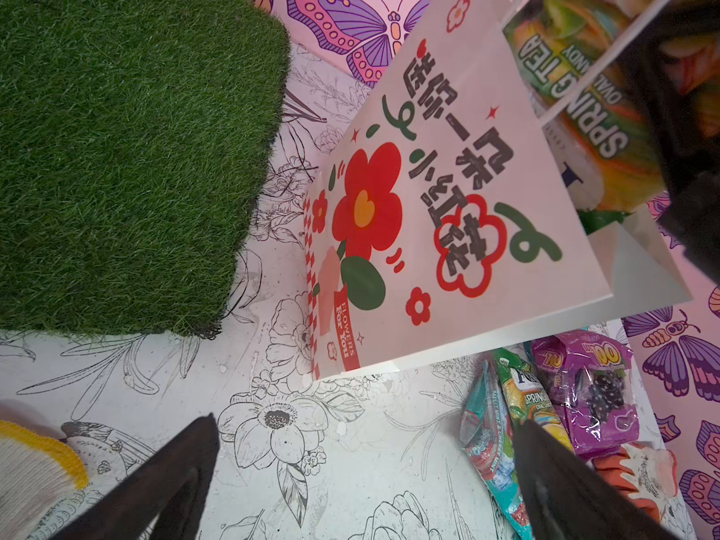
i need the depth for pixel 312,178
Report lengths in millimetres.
402
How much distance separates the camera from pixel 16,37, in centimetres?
28.2
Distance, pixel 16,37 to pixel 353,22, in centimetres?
41.0
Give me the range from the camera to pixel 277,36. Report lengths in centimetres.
45.0
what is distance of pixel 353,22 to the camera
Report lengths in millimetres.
489
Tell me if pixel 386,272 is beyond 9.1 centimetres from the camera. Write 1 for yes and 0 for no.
1
